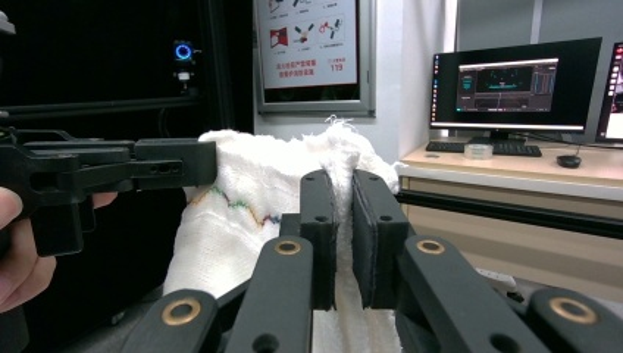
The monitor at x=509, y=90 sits one hundred thirty-seven centimetres from the camera.
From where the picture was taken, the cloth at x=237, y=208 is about seventeen centimetres away.
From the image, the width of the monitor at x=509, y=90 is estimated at thirty-five centimetres.
